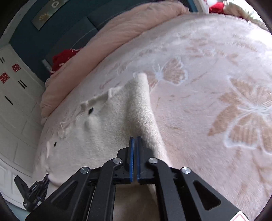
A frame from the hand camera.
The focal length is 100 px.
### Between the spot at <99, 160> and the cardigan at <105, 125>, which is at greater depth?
cardigan at <105, 125>

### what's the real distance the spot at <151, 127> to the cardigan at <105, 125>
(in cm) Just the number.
9.8

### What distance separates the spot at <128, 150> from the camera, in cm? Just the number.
9.3

